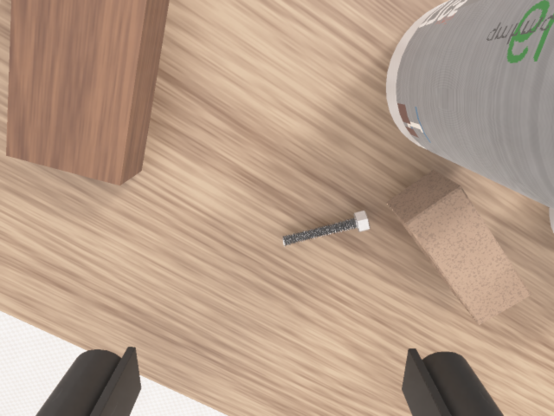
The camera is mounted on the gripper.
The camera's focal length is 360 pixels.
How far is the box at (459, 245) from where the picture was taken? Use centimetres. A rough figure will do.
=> 16
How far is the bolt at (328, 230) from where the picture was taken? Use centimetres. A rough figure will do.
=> 18
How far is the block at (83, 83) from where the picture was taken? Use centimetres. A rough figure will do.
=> 14
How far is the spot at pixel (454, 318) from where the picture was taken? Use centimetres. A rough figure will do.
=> 21
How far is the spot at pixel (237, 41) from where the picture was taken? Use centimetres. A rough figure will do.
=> 16
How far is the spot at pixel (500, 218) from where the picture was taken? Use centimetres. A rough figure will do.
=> 19
